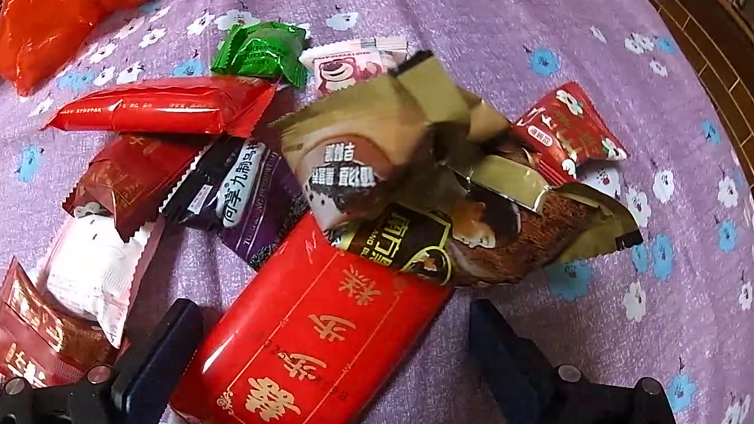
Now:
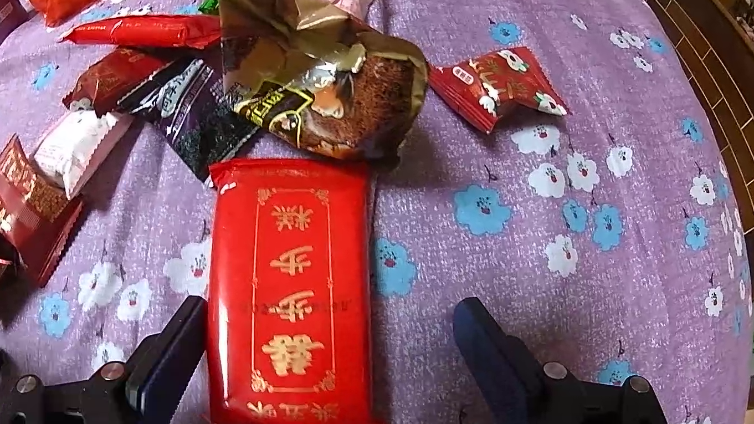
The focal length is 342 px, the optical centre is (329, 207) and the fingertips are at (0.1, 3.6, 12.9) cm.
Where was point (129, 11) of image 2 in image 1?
[117, 74]
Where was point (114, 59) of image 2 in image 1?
[124, 154]
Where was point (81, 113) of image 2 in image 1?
[92, 223]
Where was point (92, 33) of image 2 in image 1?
[84, 118]
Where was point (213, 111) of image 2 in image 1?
[288, 211]
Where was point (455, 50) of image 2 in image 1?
[507, 93]
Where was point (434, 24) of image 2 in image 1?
[477, 63]
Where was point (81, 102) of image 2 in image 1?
[88, 206]
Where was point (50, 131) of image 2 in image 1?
[56, 244]
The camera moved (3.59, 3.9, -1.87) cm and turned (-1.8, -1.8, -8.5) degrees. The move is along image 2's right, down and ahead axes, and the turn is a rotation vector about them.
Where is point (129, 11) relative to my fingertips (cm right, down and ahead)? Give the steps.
Same point in image 1: (117, 74)
Lens distortion: too large to triangulate
Depth by eye ≈ 19.9 cm
Right of the camera ≈ -15.5 cm
Down from the camera ≈ -15.2 cm
From the fingertips = (right, down, depth) − fingertips = (-15.5, -15.2, 19.9) − (0.1, 3.6, 12.9) = (-15.6, -18.8, 7.0) cm
Would the fingertips close on that exact spot? no
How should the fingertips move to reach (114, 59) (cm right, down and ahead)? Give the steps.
Same point in image 1: (124, 154)
Lens distortion: too large to triangulate
Depth by eye ≈ 13.5 cm
Right of the camera ≈ -10.8 cm
Down from the camera ≈ -7.5 cm
From the fingertips = (right, down, depth) − fingertips = (-10.8, -7.5, 13.5) − (0.1, 3.6, 12.9) = (-10.9, -11.1, 0.6) cm
Would the fingertips close on that exact spot? no
